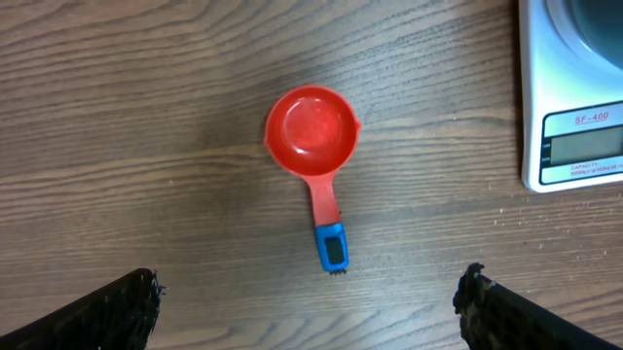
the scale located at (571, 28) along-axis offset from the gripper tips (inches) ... 5.7
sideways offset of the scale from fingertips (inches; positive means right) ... 6.4
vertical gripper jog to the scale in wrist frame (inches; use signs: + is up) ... 2.7
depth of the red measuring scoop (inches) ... 9.5
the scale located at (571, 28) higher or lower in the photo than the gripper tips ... higher
